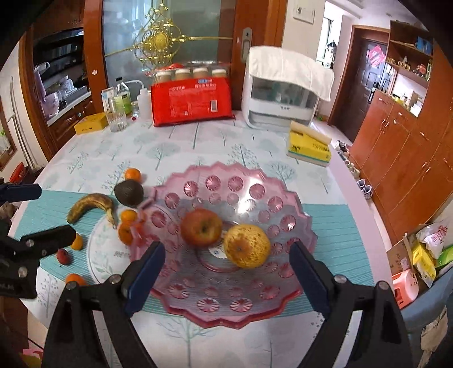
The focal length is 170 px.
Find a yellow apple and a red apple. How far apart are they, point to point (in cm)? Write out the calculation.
Yellow apple: pixel (246, 245), depth ≈ 23.1 cm
Red apple: pixel (202, 227), depth ≈ 24.7 cm
Gap across the image ≈ 6.7 cm
Depth gap = 24.7 − 23.1 = 1.6 cm
Straight-line distance = √(gap across the image² + depth gap²) = √(6.7² + 1.6²) = 6.9 cm
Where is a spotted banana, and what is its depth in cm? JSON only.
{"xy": [87, 205], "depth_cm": 29.3}
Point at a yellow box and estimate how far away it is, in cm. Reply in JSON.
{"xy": [90, 123], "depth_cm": 52.5}
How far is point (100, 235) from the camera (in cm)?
27.2
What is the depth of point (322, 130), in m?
2.38
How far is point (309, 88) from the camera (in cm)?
41.1
